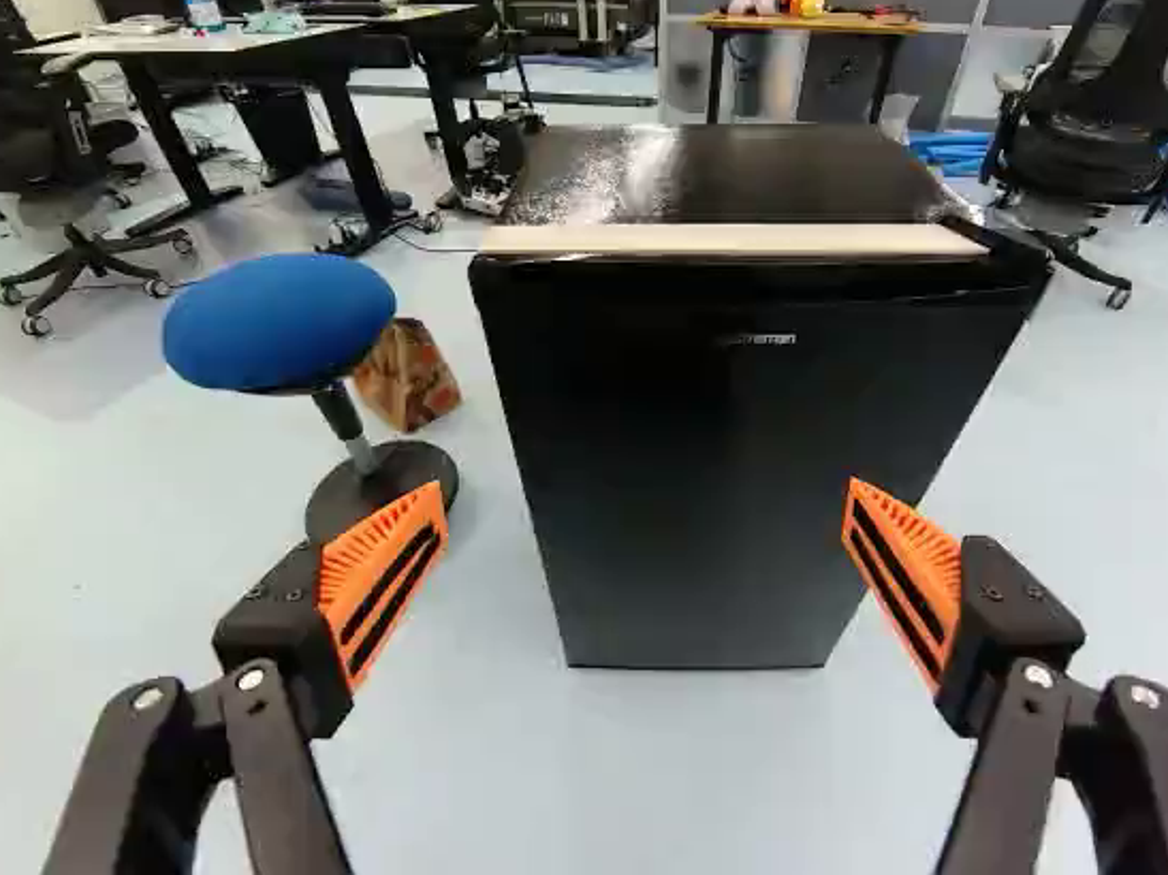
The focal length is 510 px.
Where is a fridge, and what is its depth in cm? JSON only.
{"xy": [737, 427], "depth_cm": 50.1}
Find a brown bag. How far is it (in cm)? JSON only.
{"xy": [404, 374], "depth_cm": 124.9}
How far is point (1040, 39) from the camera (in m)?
2.49
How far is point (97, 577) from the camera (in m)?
1.03
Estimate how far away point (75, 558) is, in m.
1.06
